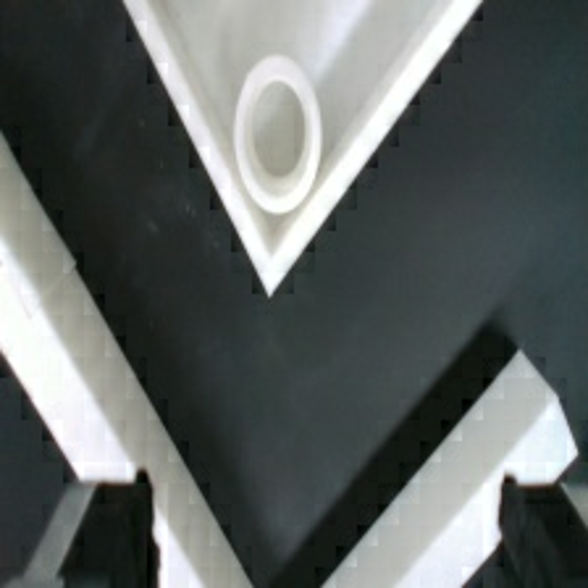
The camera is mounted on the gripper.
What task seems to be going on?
The gripper seems to be lining up white parts so that a pointed corner fits into a V-shaped one.
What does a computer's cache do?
It keeps often-used data close at hand so it can be fetched faster.
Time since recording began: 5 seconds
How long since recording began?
5 seconds
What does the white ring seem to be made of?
Probably smooth plastic
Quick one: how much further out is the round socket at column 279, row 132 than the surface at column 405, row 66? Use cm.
3.0
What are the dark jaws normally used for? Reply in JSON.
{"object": "gripper jaws", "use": "grasping and holding objects"}
